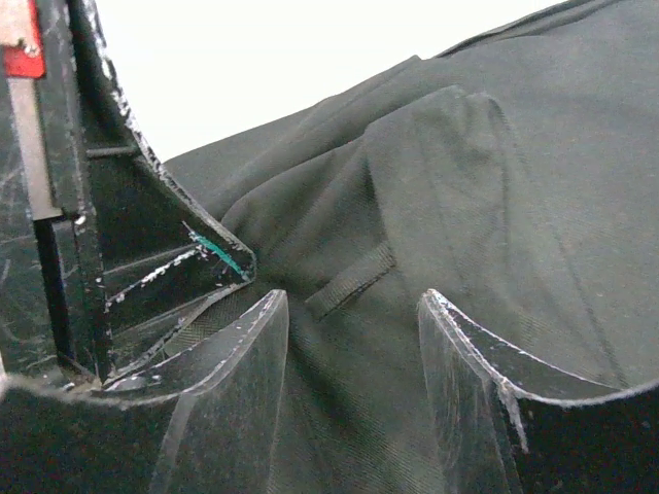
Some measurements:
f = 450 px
**Measure how far the black fabric near (x=562, y=185) and point (x=120, y=210) are from each other. Use m.**
0.158 m.

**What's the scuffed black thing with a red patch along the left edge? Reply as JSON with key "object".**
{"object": "part of the gripper"}

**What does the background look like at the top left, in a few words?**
plain bright white

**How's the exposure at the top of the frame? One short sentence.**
The white area at the top is very bright and looks blown out.

**Compute the depth of the black fabric near (x=562, y=185) in camera coordinates. Use m.**
0.171 m.

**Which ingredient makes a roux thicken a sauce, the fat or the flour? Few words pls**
the flour

